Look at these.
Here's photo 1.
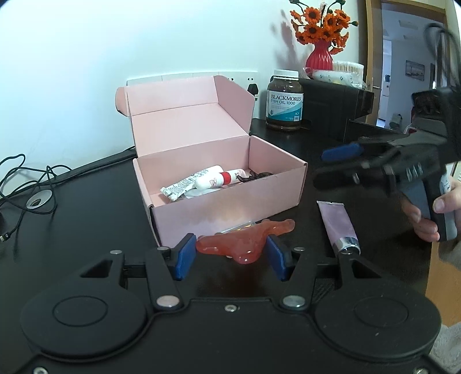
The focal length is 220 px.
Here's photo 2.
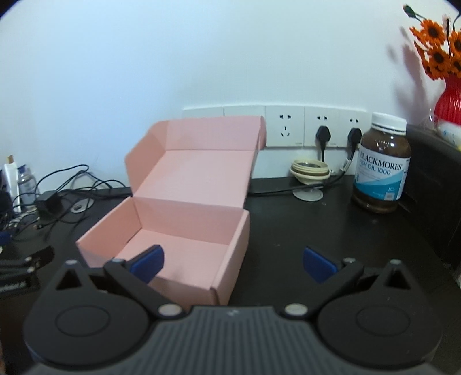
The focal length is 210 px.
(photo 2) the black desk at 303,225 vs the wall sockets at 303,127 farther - The wall sockets
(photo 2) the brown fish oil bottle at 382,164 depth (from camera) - 10.6 in
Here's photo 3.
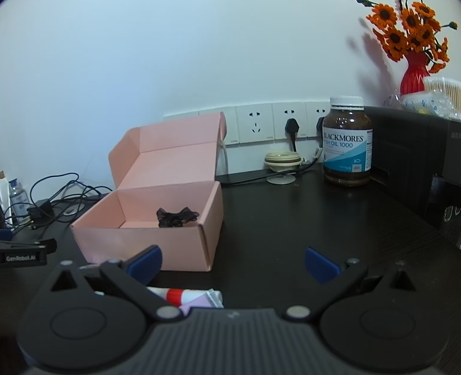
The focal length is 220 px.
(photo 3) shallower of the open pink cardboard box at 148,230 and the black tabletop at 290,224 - The open pink cardboard box
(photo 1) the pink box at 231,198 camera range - 7.6 in
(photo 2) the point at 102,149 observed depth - 17.4 in
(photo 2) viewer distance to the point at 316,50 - 13.7 in
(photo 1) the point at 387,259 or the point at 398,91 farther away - The point at 398,91
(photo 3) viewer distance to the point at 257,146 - 20.1 in
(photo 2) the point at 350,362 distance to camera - 1.3 in
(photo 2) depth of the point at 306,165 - 16.9 in
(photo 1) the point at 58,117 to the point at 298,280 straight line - 18.9 in
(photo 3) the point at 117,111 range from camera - 18.2 in
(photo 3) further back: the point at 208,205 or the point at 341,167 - The point at 341,167
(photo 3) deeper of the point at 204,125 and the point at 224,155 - The point at 224,155
